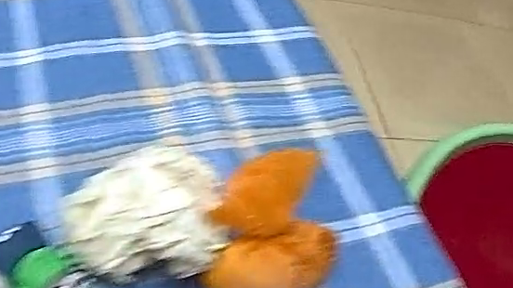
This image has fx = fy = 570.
the cream crumpled wad how wide
Use millimetres. Just the number.
Answer: 61
Q: distance between the tablecloth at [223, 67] and the cream crumpled wad at [149, 211], in millimetres? Just the number.
Answer: 153
Could you estimate how far the cream crumpled wad is from the camera, in millimetres? Just the number.
Answer: 211
